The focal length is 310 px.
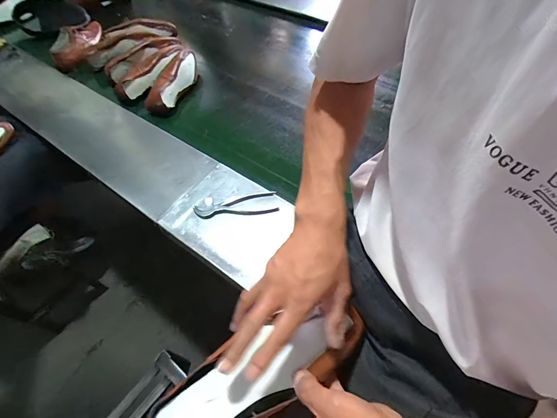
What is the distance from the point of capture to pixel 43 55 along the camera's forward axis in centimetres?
107.0

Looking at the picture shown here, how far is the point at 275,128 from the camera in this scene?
36.49 inches

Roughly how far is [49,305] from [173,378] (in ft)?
2.142

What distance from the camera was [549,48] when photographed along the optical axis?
0.174 m

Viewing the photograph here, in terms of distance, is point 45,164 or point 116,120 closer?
point 45,164

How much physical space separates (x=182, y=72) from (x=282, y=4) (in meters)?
0.619

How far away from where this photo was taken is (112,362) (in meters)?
1.213

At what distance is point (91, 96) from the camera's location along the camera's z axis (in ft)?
3.488

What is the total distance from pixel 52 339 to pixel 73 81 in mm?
983

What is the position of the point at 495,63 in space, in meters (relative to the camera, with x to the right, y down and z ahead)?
(0.138, -0.092, 0.206)

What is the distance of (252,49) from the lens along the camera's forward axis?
1.344 m

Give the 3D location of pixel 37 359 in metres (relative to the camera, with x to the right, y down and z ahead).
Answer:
(-0.917, 0.572, 1.145)

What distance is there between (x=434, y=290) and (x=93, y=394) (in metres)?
1.362

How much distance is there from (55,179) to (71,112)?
1.060 feet

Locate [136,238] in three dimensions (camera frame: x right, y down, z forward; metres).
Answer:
(-0.636, 0.130, 1.374)

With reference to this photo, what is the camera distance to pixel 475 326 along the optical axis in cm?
30.0

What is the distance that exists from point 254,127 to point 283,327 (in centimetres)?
71.5

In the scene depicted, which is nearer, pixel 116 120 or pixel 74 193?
pixel 74 193

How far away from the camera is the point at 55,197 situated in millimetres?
1056

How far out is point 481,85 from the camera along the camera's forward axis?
21.8 cm

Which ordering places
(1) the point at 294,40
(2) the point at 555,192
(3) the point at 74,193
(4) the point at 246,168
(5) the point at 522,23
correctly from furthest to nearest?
1. (1) the point at 294,40
2. (3) the point at 74,193
3. (4) the point at 246,168
4. (2) the point at 555,192
5. (5) the point at 522,23

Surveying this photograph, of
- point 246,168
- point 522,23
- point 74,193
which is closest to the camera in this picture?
point 522,23

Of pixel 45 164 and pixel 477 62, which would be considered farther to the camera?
pixel 45 164
